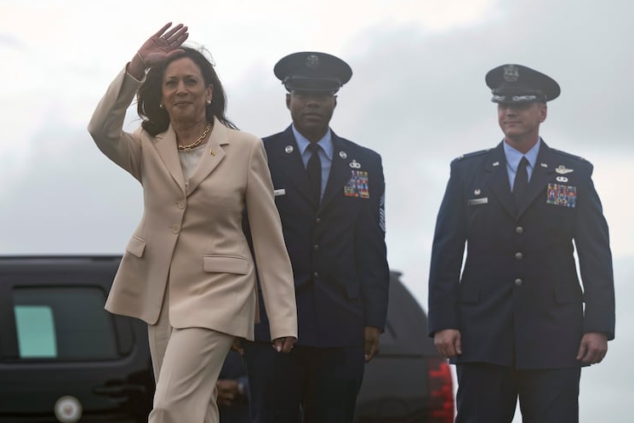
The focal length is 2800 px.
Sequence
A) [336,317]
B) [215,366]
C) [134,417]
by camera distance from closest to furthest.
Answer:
[215,366] → [336,317] → [134,417]

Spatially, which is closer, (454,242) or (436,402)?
(454,242)

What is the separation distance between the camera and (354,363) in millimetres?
13235

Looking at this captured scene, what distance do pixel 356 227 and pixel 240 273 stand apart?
7.36 feet

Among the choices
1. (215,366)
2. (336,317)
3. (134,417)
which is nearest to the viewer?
(215,366)

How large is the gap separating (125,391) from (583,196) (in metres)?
4.10

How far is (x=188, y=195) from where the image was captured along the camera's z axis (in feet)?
37.3

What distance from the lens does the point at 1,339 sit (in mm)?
17041

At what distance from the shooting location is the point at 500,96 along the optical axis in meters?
14.0

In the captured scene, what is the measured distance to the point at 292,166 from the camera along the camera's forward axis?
1355 cm

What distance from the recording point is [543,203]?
13.7 m

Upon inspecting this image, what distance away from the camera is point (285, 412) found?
13093 millimetres

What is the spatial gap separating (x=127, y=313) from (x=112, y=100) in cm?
89

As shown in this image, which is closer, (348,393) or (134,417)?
(348,393)

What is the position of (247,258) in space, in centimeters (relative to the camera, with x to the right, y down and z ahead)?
(-29, 19, 1146)

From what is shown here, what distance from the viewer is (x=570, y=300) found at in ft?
44.7

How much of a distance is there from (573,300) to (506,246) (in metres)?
0.42

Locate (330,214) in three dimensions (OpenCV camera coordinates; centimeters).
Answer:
(7, 1, 1342)

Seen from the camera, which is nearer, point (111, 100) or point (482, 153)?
point (111, 100)

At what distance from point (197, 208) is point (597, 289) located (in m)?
2.83

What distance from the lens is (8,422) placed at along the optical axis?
16.6 metres

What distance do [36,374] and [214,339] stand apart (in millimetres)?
5899

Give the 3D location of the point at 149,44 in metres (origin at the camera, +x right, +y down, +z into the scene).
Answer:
(-0.68, -0.68, 11.38)
